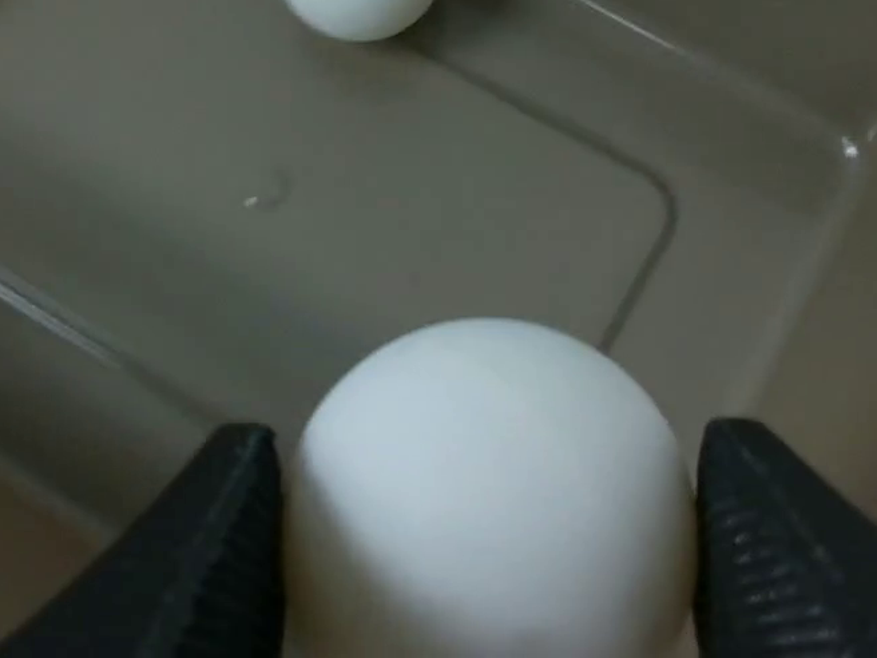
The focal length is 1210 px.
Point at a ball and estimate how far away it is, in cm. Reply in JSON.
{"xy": [488, 506], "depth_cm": 10.1}
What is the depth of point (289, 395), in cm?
26.9
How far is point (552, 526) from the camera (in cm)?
10.0
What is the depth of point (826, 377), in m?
0.253
